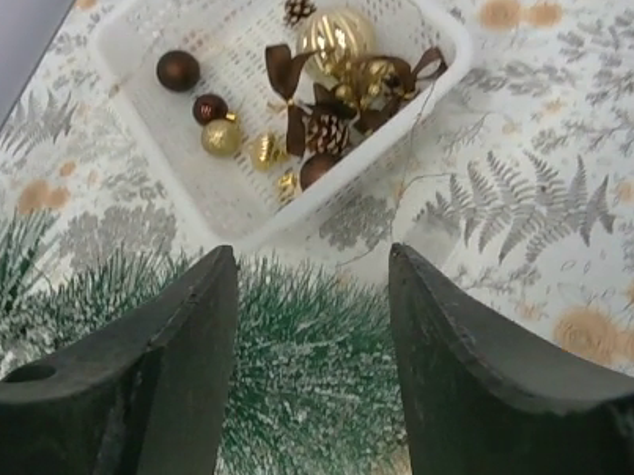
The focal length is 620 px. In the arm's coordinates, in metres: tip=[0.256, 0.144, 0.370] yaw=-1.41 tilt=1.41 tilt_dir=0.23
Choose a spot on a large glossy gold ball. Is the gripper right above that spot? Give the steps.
Large glossy gold ball: at (339, 38)
Going straight down, the gripper lands at: (507, 443)
Offset right in the picture ≈ -0.085 m
Offset up in the picture ≈ 0.334 m
Picture right, in the arm's axes = (cos(yaw), sin(yaw)) = (cos(-1.41), sin(-1.41)) = (0.160, -0.987)
Picture up, in the arm's axes = (-sin(yaw), cos(yaw)) = (0.987, 0.160)
Move = offset right × picture right + offset up × picture up = -0.085 × (0.160, -0.987) + 0.334 × (0.987, 0.160) = (0.316, 0.137) m
Goal = tip + move = (0.256, 0.144) + (0.316, 0.137) = (0.572, 0.281) m
Length of the move = √(0.316² + 0.137²) = 0.344 m
Lined up (within 0.02 m)? 0.344 ≥ 0.02, so no
